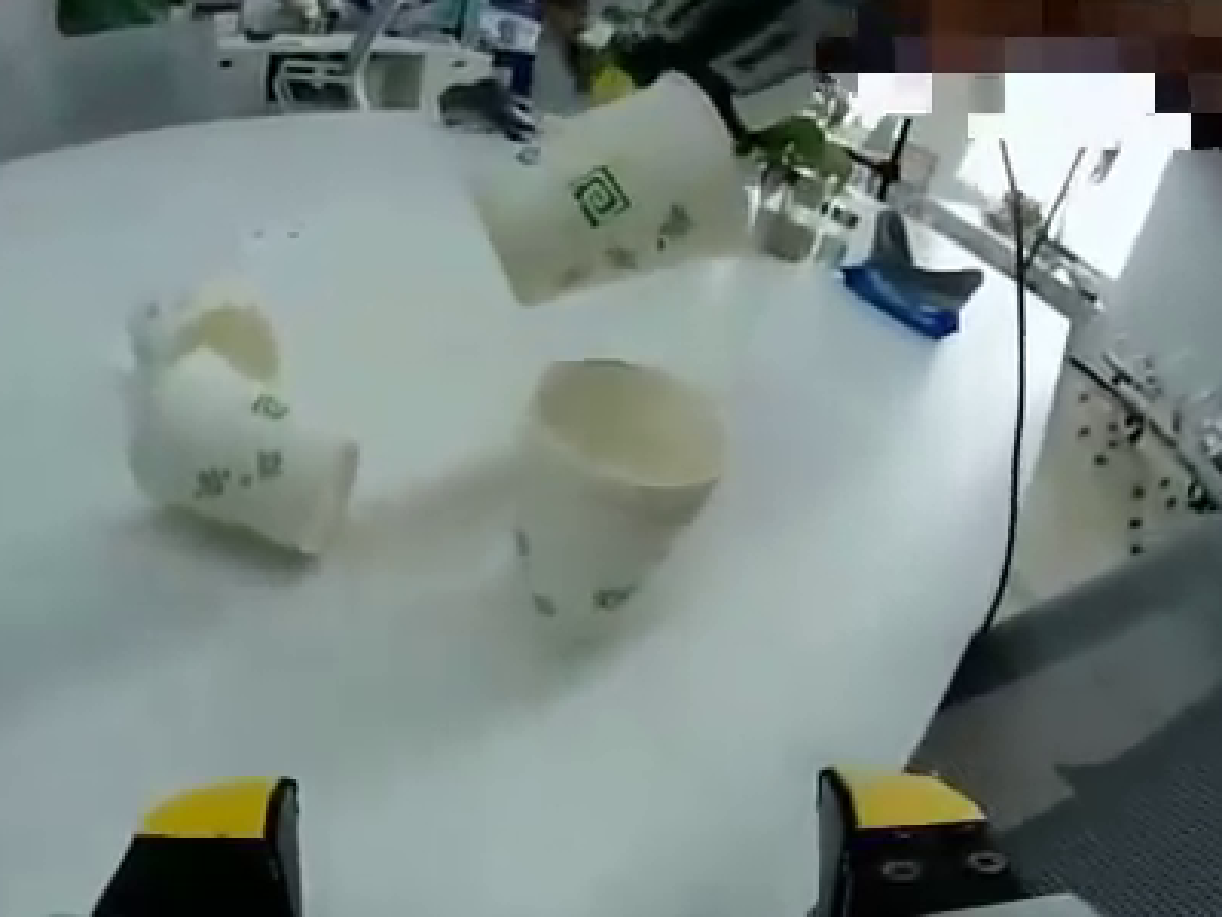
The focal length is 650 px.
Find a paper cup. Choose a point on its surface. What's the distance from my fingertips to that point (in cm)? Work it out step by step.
Where the fingertips would meet: pixel (538, 734), depth ≈ 12.4 cm
Paper cup: pixel (600, 545), depth ≈ 21.9 cm
Ahead = object depth − fingertip depth = 21.9 − 12.4 = 9.5 cm
Right of the fingertips ≈ 1.9 cm
Down from the fingertips ≈ -3.0 cm
Distance = √(ahead² + right² + down²) = √(9.5² + 1.9² + (-3.0)²) = 10.1 cm
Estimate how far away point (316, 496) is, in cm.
24.7
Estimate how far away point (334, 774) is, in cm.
20.1
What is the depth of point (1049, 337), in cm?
103.6
